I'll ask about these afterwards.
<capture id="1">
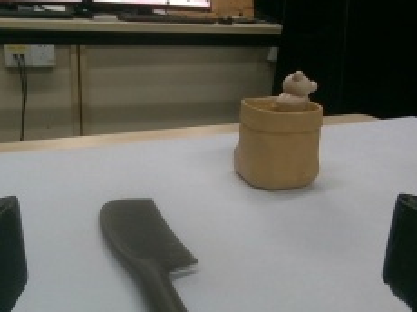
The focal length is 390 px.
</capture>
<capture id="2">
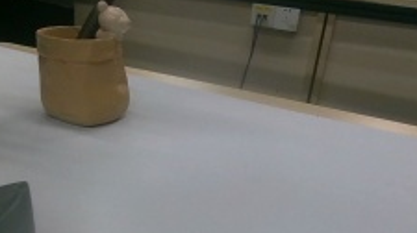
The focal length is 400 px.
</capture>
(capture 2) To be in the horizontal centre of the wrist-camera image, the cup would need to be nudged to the right.
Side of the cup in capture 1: right.
